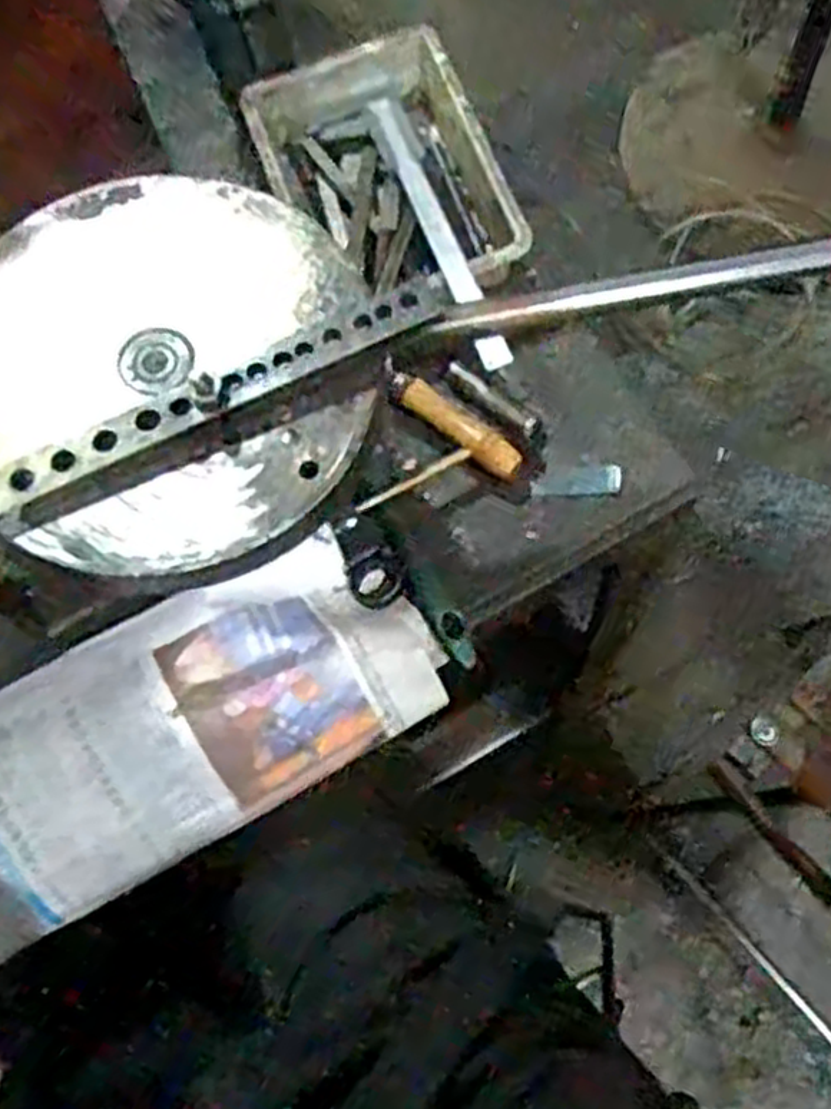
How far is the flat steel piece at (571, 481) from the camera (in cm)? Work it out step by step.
Edge pixels: (531, 483), (623, 480)
Physical size across the view ≈ 5.1 cm
Size in pixels = √((623 − 531)² + (483 − 480)²) = 92 px
Focal length ≈ 990 px
Distance from the camera = focal length × physical size / size in pixels = 990 × 5.1 / 92 = 54.9 cm
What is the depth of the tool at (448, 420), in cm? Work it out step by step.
Edge pixels: (393, 375), (520, 473)
Physical size across the view ≈ 8.9 cm
Size in pixels = √((520 − 393)² + (473 − 375)²) = 160 px
Distance from the camera = focal length × physical size / size in pixels = 990 × 8.9 / 160 = 55.1 cm
